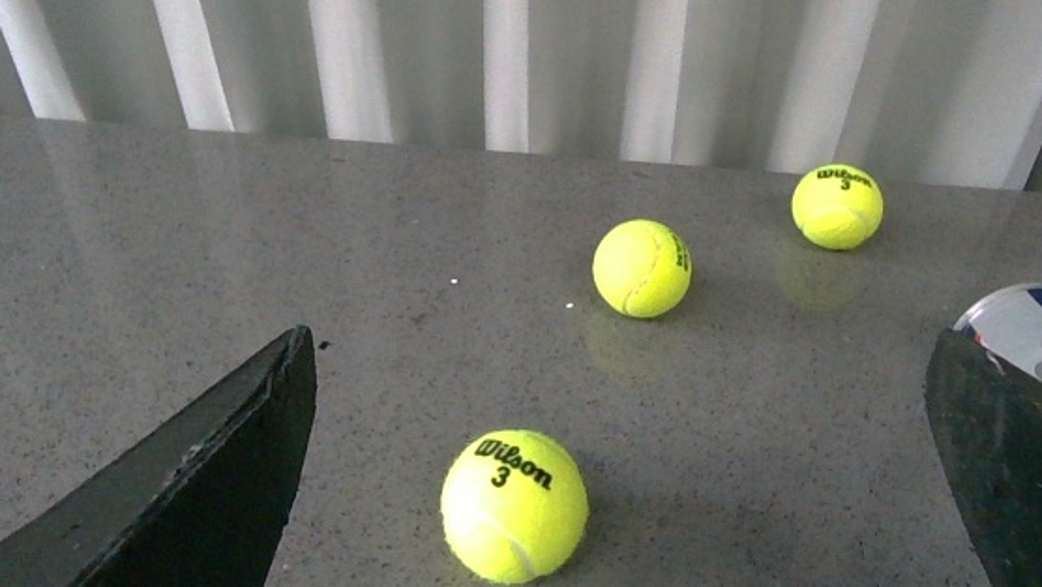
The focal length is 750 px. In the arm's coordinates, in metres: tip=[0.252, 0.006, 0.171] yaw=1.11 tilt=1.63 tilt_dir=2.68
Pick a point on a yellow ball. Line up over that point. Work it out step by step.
Yellow ball: pixel (516, 501)
Going straight down, the gripper lands: below the picture
Error right in the picture ≈ -0.016 m
Error up in the picture ≈ 0.149 m
Picture right, in the arm's axes = (cos(yaw), sin(yaw)) = (cos(1.11), sin(1.11)) = (0.445, 0.896)
Picture up, in the arm's axes = (-sin(yaw), cos(yaw)) = (-0.896, 0.445)
Move = error right × picture right + error up × picture up = -0.016 × (0.445, 0.896) + 0.149 × (-0.896, 0.445) = (-0.141, 0.052) m
Target = tip + move = (0.252, 0.006) + (-0.141, 0.052) = (0.111, 0.058) m
Distance to move = √((-0.141)² + 0.052²) = 0.150 m
Lined up before the move (within 0.02 m)? 0.150 ≥ 0.02, so no
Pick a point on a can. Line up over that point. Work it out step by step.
Can: pixel (1027, 323)
Going straight down, the gripper lands: below the picture
Error right in the picture ≈ 0.222 m
Error up in the picture ≈ 0.204 m
Picture right, in the arm's axes = (cos(yaw), sin(yaw)) = (cos(1.11), sin(1.11)) = (0.445, 0.896)
Picture up, in the arm's axes = (-sin(yaw), cos(yaw)) = (-0.896, 0.445)
Move = error right × picture right + error up × picture up = 0.222 × (0.445, 0.896) + 0.204 × (-0.896, 0.445) = (-0.084, 0.290) m
Target = tip + move = (0.252, 0.006) + (-0.084, 0.290) = (0.168, 0.296) m
Distance to move = √((-0.084)² + 0.290²) = 0.302 m
Lined up before the move (within 0.02 m)? 0.302 ≥ 0.02, so no
